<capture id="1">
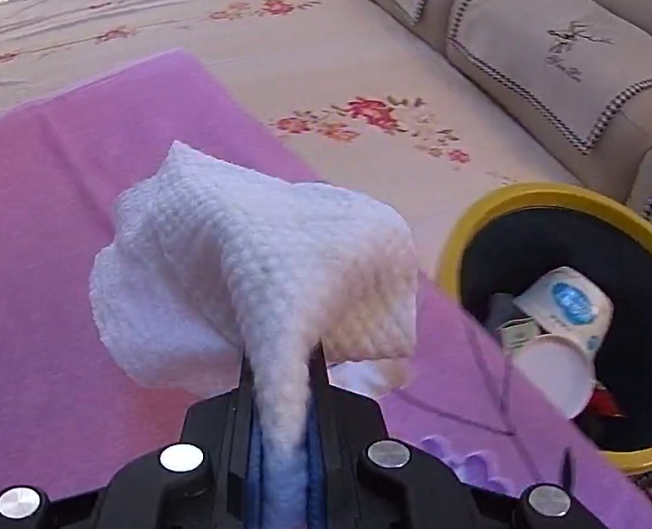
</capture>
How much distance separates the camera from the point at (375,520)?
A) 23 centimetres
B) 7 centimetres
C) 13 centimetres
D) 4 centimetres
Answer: B)
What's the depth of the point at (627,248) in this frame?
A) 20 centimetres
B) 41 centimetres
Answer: B)
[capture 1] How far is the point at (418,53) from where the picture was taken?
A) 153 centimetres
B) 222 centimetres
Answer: A)
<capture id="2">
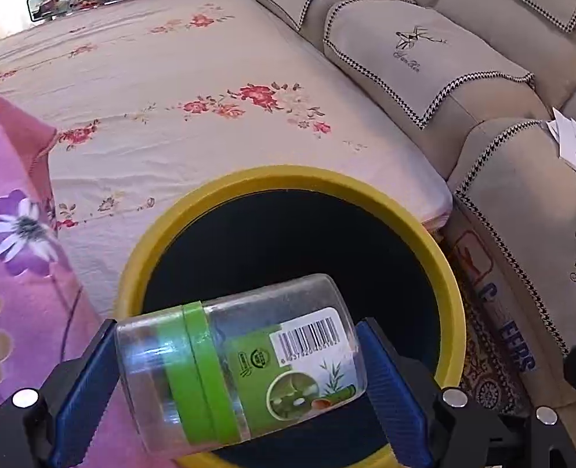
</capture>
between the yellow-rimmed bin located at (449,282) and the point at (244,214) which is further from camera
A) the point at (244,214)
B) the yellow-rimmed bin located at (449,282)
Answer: A)
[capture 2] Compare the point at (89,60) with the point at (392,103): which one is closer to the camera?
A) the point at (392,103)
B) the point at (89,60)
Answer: A)
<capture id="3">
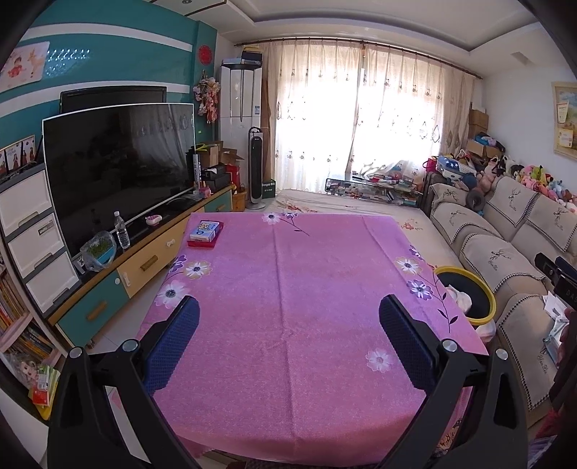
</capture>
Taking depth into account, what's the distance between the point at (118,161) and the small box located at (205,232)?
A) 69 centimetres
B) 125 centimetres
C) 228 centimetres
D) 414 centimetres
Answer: B)
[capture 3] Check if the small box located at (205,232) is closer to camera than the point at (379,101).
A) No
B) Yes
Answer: B)
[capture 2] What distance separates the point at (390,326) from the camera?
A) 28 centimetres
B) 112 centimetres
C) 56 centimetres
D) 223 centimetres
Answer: A)
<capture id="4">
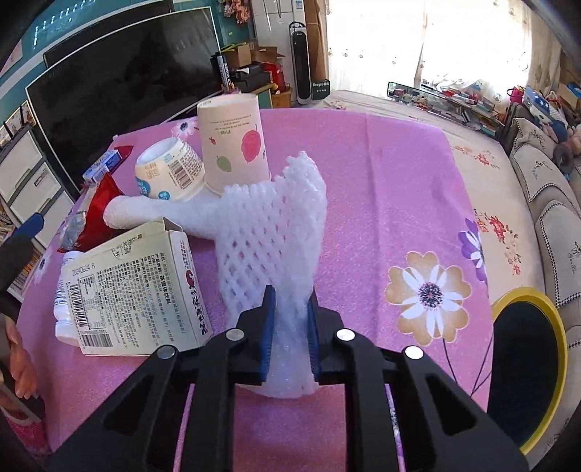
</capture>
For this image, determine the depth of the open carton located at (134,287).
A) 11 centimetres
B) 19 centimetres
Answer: A)
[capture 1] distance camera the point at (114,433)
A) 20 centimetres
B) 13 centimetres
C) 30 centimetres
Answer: A)
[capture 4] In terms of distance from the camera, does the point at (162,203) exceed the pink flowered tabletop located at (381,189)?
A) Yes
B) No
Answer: B)
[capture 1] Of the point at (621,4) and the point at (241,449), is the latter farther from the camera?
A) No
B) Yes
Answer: A)
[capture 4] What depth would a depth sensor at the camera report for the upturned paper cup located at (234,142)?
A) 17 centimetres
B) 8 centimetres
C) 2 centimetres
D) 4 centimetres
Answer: A)
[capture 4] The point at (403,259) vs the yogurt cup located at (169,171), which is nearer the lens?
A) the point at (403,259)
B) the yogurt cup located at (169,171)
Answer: A)
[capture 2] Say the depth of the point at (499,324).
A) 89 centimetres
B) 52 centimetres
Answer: A)
